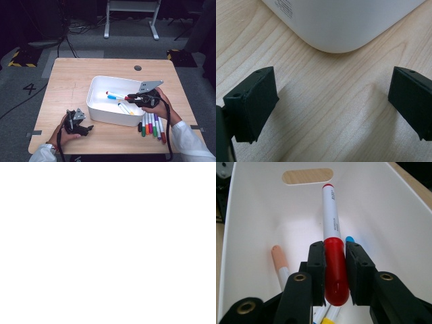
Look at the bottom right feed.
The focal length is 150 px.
Relative to the camera, the spot at (414, 169) sits at a depth of 132.8 cm.
Straight-line distance, the spot at (414, 169) to the peach-capped marker at (279, 259): 157.0 cm.
The range from the camera to the peach-capped marker at (279, 259) is 23.6 cm.
Measured from the camera, the closer of the spot at (228, 241) and the spot at (263, 235) is the spot at (228, 241).
Looking through the camera, the spot at (268, 218) is about 25.1 cm away.
Seen from the camera, the spot at (388, 229) lies at a depth of 20.9 cm.
